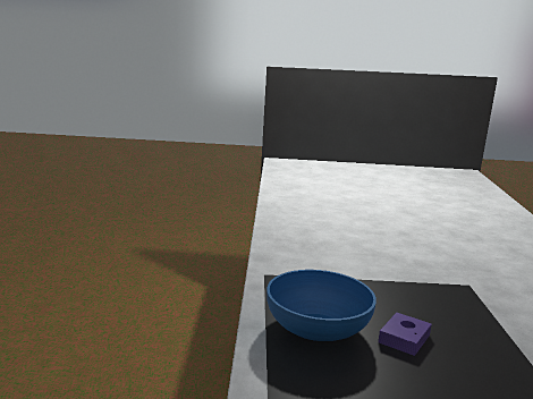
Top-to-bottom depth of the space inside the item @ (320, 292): 3 in
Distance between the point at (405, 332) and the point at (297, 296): 8 in
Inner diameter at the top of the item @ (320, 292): 7 in
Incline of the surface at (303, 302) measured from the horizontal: 38°
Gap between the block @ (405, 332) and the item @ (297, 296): 1 in
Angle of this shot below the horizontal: 18°
